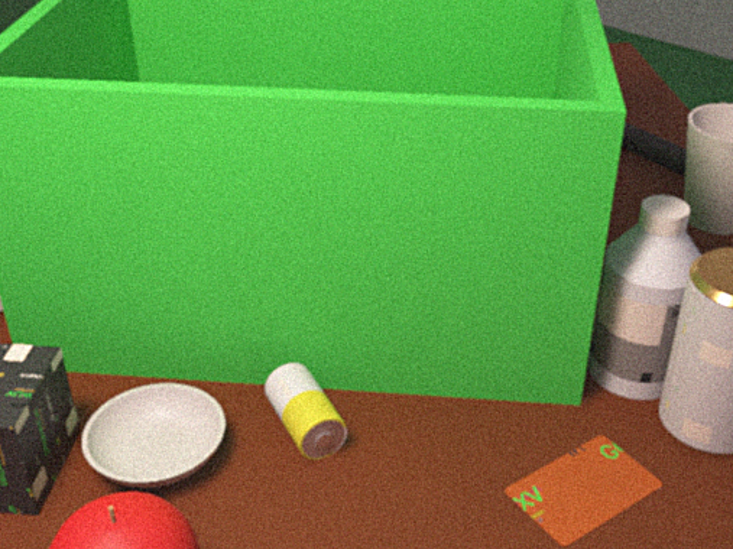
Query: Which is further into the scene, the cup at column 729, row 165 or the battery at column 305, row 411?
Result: The cup, by depth.
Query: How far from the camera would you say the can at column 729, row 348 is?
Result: Somewhere near 56.2 cm.
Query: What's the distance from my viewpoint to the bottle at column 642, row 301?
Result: 61.3 cm from the camera.
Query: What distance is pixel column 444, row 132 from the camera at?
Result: It's roughly 54.8 cm from the lens.
